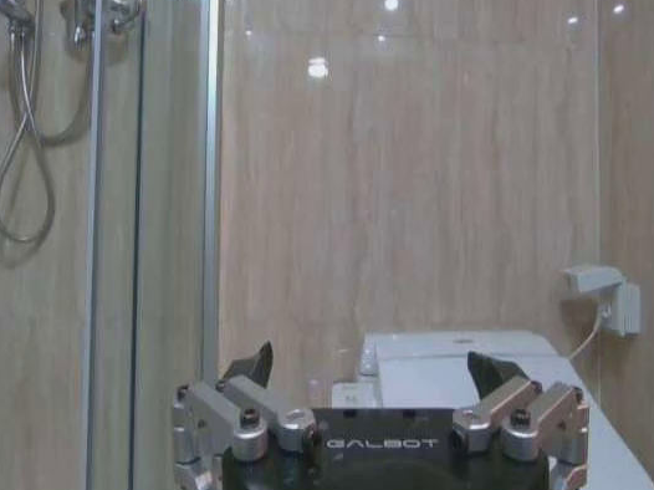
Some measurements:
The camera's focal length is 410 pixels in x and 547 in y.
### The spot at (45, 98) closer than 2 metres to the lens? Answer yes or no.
Yes

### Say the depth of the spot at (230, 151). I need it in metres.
~1.029 metres

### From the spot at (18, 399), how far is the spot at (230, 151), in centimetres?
~65.5 centimetres

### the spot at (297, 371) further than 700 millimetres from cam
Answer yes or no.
Yes

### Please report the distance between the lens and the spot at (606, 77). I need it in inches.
~40.2 inches

